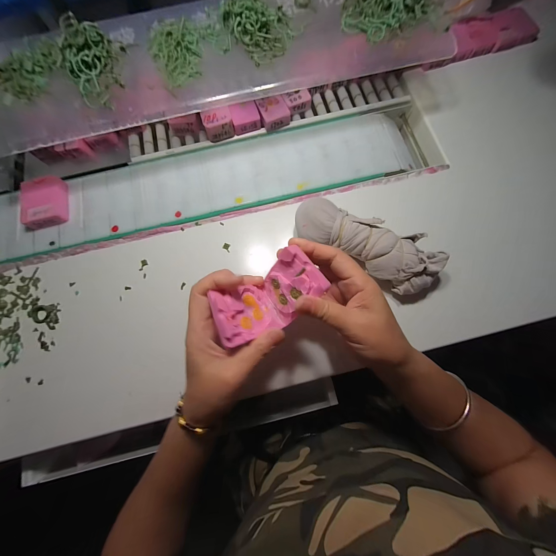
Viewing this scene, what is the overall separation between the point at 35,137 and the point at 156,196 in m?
0.14

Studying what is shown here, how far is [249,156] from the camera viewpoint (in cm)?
37.1

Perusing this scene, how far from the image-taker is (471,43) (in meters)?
0.41

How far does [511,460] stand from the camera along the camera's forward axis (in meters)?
0.23

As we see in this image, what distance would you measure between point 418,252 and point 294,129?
0.897ft

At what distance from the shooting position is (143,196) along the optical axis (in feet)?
1.19

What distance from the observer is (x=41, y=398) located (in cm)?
31.2

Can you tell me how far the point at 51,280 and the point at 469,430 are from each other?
0.57 m

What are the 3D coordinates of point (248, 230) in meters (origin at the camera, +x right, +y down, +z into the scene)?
(-0.046, -0.074, 0.363)

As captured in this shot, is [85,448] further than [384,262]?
Yes

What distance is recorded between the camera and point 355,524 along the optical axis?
0.600 feet

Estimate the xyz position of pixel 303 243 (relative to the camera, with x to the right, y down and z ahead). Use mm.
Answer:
(24, -32, 221)

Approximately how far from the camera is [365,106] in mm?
405

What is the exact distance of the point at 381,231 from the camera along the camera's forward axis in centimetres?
29.4

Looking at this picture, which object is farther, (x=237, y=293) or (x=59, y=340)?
(x=59, y=340)

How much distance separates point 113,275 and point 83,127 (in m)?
0.19

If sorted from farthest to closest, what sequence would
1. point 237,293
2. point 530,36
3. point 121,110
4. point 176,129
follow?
1. point 530,36
2. point 176,129
3. point 121,110
4. point 237,293

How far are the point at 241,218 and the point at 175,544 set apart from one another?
1.289 ft

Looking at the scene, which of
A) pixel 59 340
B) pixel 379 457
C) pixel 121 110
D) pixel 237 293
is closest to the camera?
pixel 237 293

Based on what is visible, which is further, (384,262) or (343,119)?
(343,119)

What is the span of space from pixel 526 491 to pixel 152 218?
51.1 centimetres

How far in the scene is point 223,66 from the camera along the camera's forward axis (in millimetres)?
298

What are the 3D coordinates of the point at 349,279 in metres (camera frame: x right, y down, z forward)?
(0.066, 0.001, 0.215)
